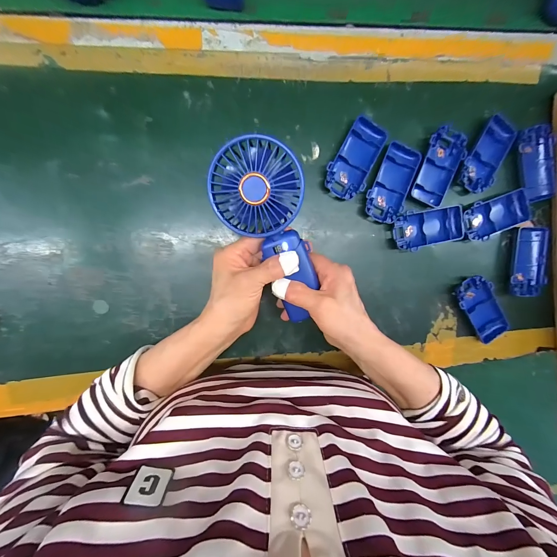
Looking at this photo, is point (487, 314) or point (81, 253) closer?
point (81, 253)

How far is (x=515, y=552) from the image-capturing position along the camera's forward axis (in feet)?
0.509

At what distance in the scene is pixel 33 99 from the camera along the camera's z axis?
0.923 feet

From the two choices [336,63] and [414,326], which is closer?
[336,63]

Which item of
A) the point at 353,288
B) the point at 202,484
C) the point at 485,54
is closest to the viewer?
the point at 202,484

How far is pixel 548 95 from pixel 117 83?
0.546 m

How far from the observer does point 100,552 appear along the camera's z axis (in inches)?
5.43

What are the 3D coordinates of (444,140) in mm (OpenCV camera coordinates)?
(215, -179, 345)

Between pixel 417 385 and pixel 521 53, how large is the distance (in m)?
0.433

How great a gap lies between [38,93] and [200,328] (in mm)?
305

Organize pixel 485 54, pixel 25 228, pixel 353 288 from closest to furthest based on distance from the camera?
pixel 353 288, pixel 25 228, pixel 485 54

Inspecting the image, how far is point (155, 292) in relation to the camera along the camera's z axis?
0.319m

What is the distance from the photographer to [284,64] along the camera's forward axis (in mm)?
305

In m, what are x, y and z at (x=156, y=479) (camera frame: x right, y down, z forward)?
(-0.079, 0.130, 0.172)

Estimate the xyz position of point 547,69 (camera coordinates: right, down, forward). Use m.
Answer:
(0.361, -0.281, 0.358)

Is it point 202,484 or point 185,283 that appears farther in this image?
point 185,283

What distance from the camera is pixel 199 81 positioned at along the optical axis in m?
0.300

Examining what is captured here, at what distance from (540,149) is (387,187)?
8.98 inches

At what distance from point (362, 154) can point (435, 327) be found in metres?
0.254

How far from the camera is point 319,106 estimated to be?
31.8 cm

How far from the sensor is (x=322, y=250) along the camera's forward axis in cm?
33.6

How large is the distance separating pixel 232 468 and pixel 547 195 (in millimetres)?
504

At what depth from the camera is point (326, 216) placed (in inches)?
13.16
